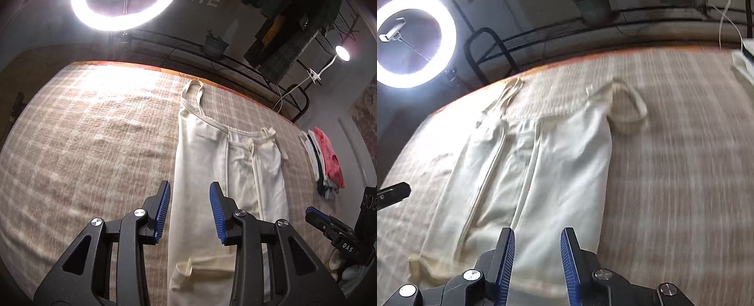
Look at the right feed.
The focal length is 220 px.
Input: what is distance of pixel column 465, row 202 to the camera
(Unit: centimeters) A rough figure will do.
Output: 22 cm
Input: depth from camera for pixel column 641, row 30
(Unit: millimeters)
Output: 965 mm
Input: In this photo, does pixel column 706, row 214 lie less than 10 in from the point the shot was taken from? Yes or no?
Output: yes
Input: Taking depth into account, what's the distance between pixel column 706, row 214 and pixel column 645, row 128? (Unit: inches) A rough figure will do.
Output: 4 in
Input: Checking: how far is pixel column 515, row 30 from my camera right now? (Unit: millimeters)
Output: 1234 mm
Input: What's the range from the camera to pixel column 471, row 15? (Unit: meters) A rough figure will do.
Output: 1.15 m
